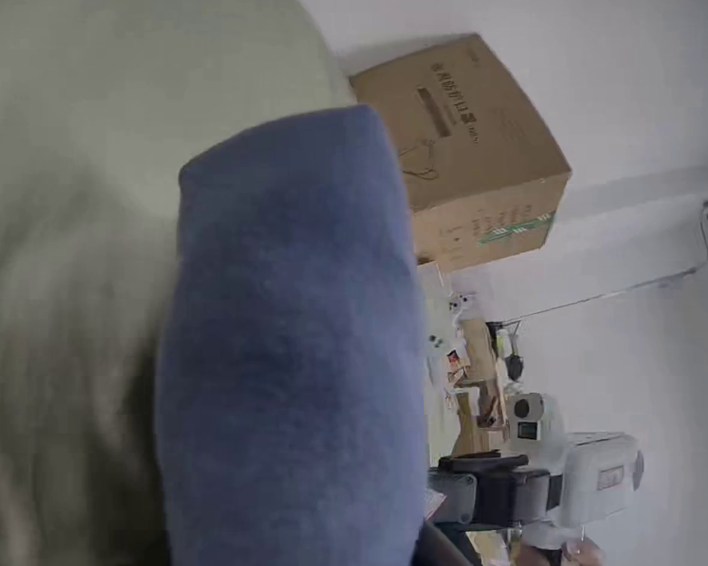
Is the spot at pixel [276, 48] less than 140 mm from the camera?
[A] Yes [B] No
B
What's the distance from my viewpoint to the spot at pixel [481, 172]?
[A] 3987 mm [B] 1833 mm [C] 387 mm [D] 843 mm
D
how far away is the spot at pixel [543, 350] from the camera in this shot
[A] 2783 mm [B] 1279 mm
A
